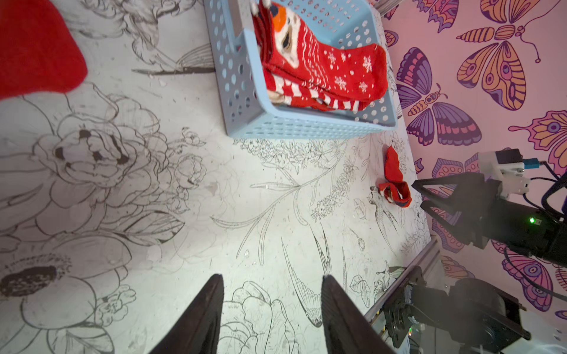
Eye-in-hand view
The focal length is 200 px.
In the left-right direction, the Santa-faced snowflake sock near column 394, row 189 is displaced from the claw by 0.251 meters right.
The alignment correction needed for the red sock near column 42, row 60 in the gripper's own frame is 0.162 meters left and 0.092 meters up.
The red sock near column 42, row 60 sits 0.138 meters from the camera.
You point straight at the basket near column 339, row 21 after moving 0.118 meters right and 0.155 meters up.
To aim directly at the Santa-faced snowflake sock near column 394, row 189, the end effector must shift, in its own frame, down.
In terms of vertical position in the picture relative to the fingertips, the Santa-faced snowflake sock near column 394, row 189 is further up.
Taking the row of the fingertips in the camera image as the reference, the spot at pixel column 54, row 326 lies below it.
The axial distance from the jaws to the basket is 0.367 meters.
